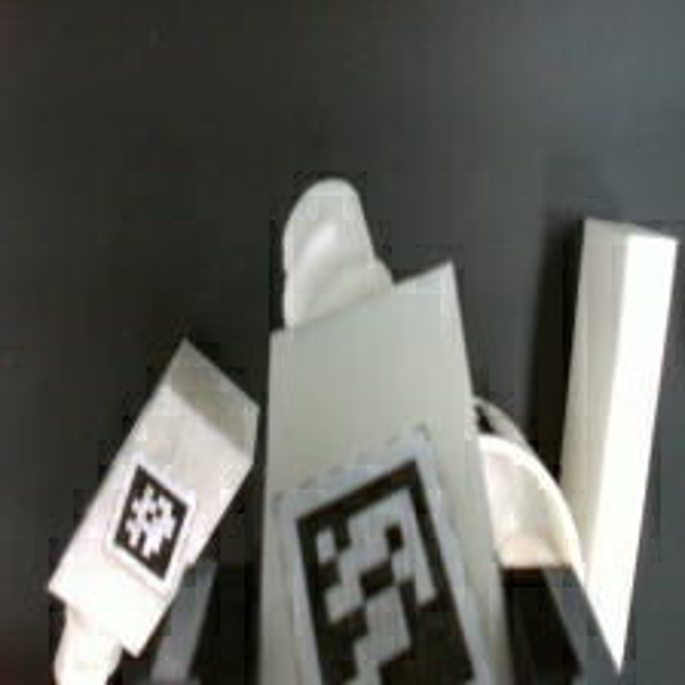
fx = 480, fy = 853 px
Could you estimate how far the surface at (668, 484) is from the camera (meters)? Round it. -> about 0.24 m
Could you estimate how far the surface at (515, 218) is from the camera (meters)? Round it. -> about 0.21 m
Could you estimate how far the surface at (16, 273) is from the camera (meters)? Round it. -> about 0.19 m
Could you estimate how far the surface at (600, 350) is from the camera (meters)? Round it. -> about 0.20 m
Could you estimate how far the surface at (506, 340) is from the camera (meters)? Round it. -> about 0.22 m
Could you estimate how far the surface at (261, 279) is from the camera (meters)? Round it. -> about 0.20 m
